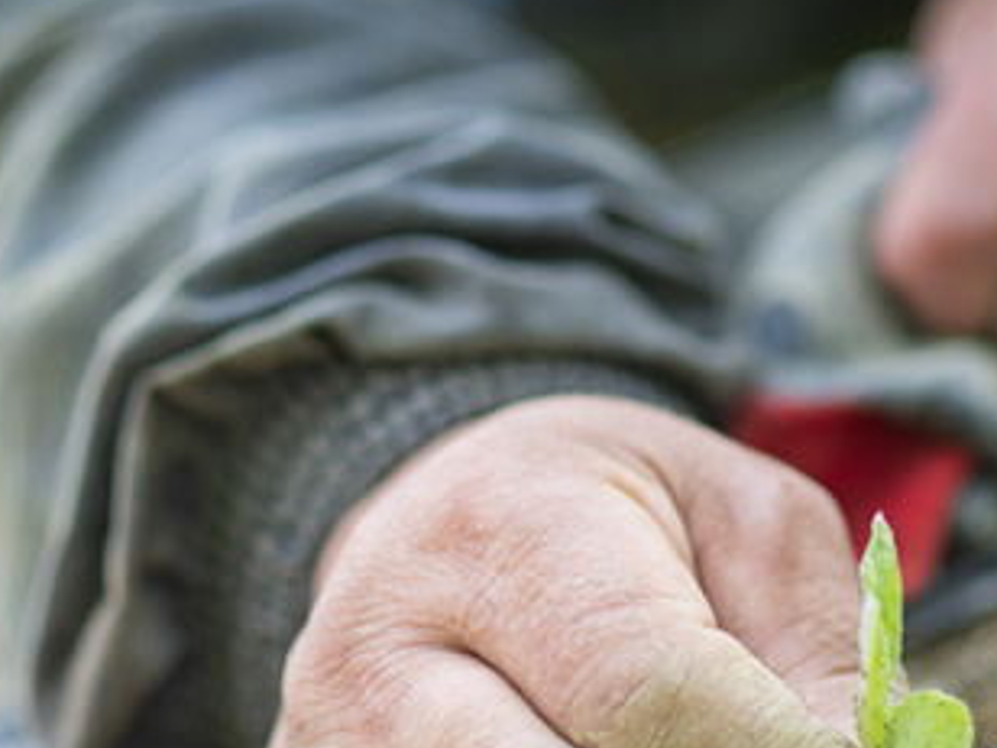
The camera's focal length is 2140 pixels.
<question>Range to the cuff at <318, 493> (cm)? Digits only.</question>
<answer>33.9</answer>
